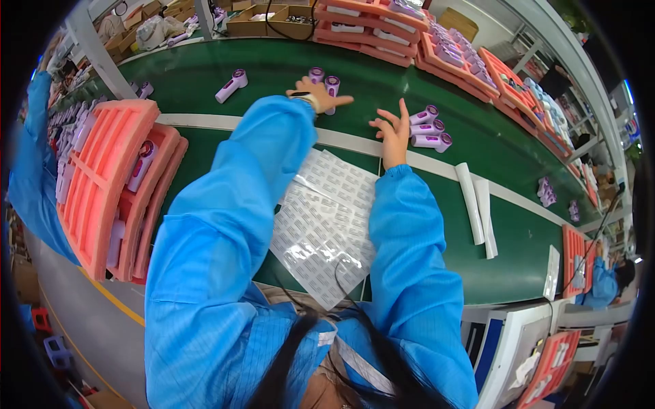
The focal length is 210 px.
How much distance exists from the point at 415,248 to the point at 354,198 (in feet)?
0.510

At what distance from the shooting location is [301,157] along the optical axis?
0.348m

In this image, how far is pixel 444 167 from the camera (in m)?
0.448

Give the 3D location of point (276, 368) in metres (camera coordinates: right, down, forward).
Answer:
(-0.043, 0.133, 0.134)

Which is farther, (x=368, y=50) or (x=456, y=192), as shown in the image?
(x=368, y=50)

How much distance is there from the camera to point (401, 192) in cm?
33.6

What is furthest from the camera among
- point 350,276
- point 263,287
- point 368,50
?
point 368,50

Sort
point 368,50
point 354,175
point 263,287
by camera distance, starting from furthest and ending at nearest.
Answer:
point 368,50 → point 263,287 → point 354,175

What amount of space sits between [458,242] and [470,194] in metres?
0.118

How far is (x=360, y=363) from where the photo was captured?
183 millimetres

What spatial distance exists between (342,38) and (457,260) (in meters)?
0.689

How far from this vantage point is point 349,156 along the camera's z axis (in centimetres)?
43.0

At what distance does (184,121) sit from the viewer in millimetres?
405

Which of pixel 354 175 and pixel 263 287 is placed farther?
pixel 263 287

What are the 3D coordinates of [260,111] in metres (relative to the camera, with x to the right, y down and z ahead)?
(-0.111, -0.160, 0.309)

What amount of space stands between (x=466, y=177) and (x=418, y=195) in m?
0.184

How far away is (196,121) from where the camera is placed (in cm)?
41.3

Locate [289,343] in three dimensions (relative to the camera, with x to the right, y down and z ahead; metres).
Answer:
(-0.036, 0.125, 0.163)

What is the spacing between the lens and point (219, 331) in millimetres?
137

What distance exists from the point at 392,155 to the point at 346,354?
0.333m

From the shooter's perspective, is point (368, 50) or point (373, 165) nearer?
point (373, 165)

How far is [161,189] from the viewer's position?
327mm

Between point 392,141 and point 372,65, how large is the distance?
39.2 cm
